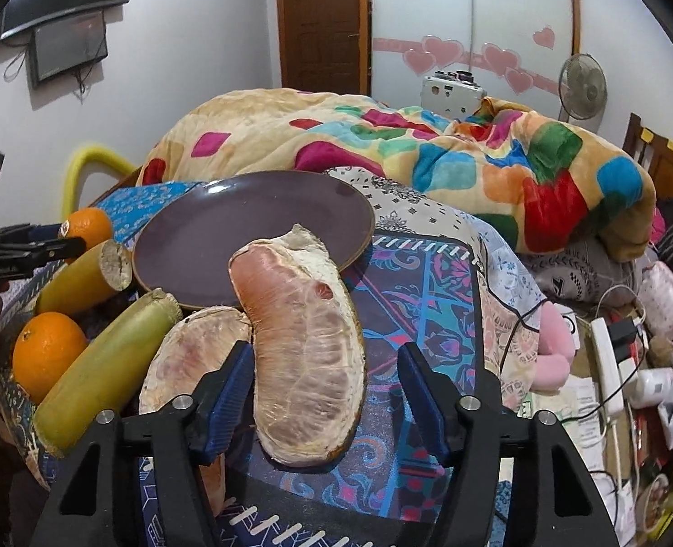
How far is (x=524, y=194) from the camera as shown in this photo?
0.394 metres

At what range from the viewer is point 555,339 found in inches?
12.34

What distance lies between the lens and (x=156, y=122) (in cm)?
119.1

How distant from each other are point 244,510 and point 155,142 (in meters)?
1.760

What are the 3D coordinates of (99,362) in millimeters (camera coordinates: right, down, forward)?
(-112, 42, 93)

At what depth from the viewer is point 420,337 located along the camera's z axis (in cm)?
15.0

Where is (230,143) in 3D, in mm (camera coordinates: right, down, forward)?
(-224, -279, 523)

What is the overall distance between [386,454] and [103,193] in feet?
5.071

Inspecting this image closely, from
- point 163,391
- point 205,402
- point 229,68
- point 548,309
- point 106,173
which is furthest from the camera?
point 229,68

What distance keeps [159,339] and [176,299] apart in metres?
0.029

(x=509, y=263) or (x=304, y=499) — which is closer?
(x=304, y=499)

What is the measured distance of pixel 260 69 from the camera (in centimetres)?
203.4

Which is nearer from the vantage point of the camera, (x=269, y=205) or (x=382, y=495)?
(x=382, y=495)

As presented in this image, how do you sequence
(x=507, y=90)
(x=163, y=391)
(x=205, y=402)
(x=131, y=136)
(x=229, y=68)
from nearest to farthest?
(x=205, y=402) < (x=163, y=391) < (x=131, y=136) < (x=507, y=90) < (x=229, y=68)

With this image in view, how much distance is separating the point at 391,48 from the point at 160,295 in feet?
6.806

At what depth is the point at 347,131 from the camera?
20.42 inches

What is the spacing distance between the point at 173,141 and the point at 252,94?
28.4 centimetres

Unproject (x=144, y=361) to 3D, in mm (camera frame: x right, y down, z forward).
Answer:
(-95, 43, 110)

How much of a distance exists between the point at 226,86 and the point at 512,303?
89.94 inches

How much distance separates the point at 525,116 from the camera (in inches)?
19.68

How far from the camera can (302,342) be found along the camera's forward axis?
112 millimetres

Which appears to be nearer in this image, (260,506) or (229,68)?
(260,506)

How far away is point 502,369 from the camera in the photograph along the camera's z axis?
0.290 meters
